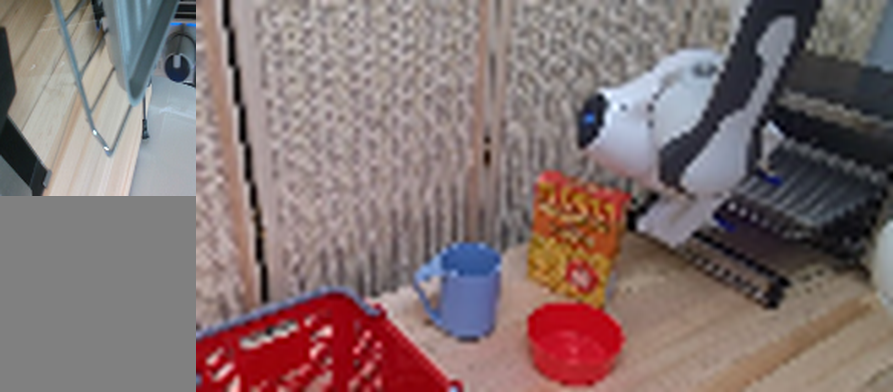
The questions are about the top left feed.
Q1. Let me check the distance from the spot at (121, 100) to the spot at (172, 163). Give it in meters. Answer in a sentence.
A1. The Euclidean distance from the spot at (121, 100) to the spot at (172, 163) measures 0.315 m.

Q2. Need the farther of the spot at (74, 154) and the spot at (20, 62) from the camera. Answer in a sentence.
A2. Seen from the camera, of the spot at (74, 154) and the spot at (20, 62) the further one is the spot at (74, 154).

Q3. Of the two, the spot at (121, 100) and the spot at (172, 163), which one is farther back? Answer in a sentence.
A3. Ranking the spot at (121, 100) and the spot at (172, 163) by depth, the farther comes out as the spot at (172, 163).

Q4. Tell me how far into the scene the spot at (179, 164) sits, measured from the camera. Give it in meters. Tell me briefly.
A4. The spot at (179, 164) is at a depth of 0.624 m.

Q5. Check which of the spot at (60, 48) and the spot at (167, 158) is farther from the camera. Answer in a sentence.
A5. Between the spot at (60, 48) and the spot at (167, 158), the object deeper in the scene is the spot at (167, 158).

